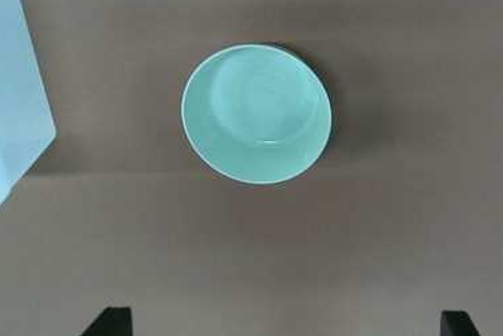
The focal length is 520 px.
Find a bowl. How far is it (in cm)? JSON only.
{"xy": [258, 113], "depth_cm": 47.3}
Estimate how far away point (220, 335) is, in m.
0.59
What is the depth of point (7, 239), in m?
0.55
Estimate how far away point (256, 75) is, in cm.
45.6
